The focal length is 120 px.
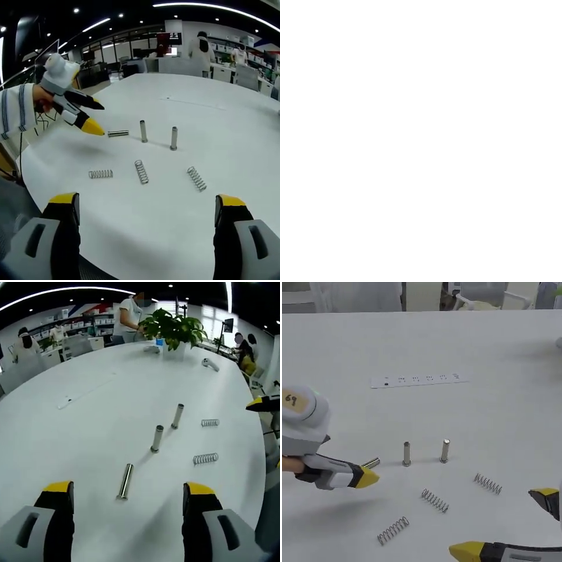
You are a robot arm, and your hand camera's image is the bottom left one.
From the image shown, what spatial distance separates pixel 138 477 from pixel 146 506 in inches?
2.00

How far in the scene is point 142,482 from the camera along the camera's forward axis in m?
0.176

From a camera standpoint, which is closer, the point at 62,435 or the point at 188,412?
the point at 62,435

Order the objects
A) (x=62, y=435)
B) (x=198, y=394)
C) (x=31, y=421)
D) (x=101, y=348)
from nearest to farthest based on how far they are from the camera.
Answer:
(x=62, y=435)
(x=31, y=421)
(x=198, y=394)
(x=101, y=348)

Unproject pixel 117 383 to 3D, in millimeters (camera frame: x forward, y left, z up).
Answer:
(406, 78, 133)

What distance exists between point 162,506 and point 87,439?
189 millimetres

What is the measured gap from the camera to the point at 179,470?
19.1cm

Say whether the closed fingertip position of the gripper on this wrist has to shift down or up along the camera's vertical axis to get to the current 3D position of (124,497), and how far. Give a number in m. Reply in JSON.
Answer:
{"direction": "down", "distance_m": 0.043}

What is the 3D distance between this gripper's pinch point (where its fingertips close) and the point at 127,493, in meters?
0.065

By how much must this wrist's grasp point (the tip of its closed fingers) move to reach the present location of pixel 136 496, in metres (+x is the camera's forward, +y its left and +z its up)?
(0.045, -0.001, -0.048)

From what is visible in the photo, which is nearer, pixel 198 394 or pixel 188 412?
pixel 188 412

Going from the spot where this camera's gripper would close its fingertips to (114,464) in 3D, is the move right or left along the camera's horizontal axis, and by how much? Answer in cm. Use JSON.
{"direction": "left", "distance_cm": 3.8}

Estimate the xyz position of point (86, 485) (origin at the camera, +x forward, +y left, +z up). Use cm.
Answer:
(16.5, 8.5, -10.2)

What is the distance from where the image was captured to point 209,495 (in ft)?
0.253

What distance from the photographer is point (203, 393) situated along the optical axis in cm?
38.4

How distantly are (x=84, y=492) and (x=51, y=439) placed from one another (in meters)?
0.155

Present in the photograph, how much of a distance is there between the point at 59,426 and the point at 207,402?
42.9 cm

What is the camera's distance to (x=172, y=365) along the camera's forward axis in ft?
1.894

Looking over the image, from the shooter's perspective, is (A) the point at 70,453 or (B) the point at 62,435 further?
(B) the point at 62,435

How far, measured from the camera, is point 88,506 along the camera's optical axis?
0.140 metres

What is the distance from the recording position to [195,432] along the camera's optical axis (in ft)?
0.837

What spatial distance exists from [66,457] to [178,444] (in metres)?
0.219

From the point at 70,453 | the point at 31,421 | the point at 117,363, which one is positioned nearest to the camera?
the point at 70,453

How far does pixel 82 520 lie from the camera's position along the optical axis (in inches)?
4.77

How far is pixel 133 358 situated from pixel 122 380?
311mm

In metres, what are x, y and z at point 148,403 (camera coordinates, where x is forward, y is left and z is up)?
(0.325, -0.021, 0.051)

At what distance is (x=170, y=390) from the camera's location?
1.250 ft
